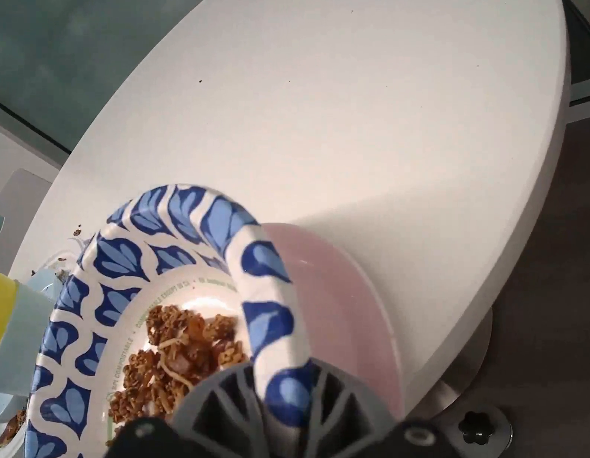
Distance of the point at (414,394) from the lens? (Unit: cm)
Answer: 13.2 cm.
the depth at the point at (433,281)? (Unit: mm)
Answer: 144 mm.
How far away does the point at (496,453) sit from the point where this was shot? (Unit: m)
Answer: 0.564 m.
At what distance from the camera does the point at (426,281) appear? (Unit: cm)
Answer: 14.6 cm.
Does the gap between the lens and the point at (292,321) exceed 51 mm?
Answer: Yep.
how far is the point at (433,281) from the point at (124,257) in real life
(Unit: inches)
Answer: 6.1 in.
